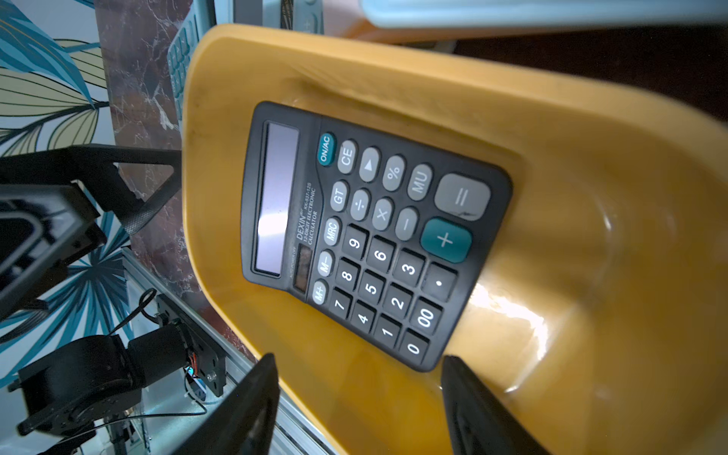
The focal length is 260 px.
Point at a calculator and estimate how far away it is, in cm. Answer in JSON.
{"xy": [372, 214], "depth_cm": 14.1}
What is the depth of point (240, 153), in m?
0.186
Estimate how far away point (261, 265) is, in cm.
17.7
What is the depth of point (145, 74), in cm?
34.1
